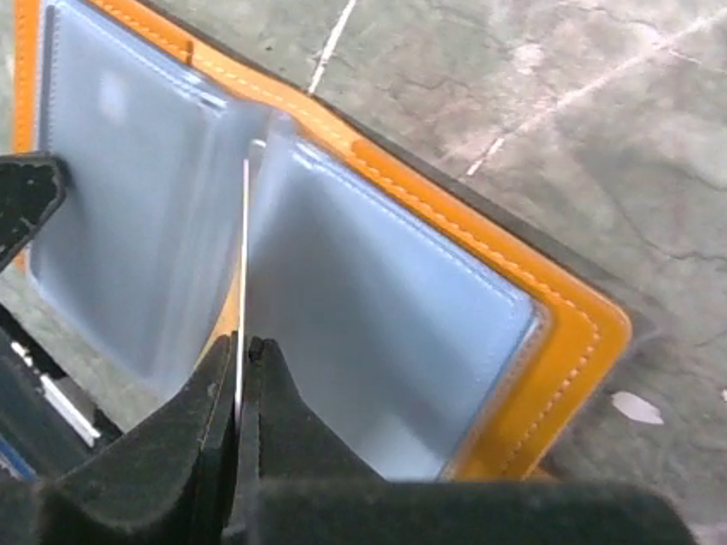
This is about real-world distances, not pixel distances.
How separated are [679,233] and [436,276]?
0.138ft

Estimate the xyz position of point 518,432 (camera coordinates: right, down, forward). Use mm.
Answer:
(29, 31, 149)

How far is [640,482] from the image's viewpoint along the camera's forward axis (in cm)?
14.5

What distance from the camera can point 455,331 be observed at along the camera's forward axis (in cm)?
14.6

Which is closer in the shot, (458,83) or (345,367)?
(458,83)

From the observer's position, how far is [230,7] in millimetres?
149

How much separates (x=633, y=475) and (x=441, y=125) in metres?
0.07

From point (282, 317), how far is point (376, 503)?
5.40 inches

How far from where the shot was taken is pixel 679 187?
12.0 centimetres

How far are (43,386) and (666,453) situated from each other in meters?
0.20

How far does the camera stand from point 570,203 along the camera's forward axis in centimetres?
13.0

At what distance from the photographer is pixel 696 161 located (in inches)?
4.63

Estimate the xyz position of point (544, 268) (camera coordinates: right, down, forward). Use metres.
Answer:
(0.031, -0.001, 0.134)

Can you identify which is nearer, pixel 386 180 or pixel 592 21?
pixel 592 21

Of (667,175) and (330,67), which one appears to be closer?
(667,175)

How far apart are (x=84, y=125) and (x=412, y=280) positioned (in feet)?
0.30

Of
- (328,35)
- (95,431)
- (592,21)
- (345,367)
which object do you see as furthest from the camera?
(95,431)

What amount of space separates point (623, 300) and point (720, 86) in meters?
0.04

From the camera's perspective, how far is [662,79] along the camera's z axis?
0.378ft

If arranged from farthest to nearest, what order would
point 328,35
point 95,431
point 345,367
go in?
point 95,431
point 345,367
point 328,35

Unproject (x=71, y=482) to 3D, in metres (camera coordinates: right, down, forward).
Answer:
(-0.031, 0.022, 0.075)

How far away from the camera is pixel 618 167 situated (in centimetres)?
12.4

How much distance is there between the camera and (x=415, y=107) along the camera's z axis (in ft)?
0.45
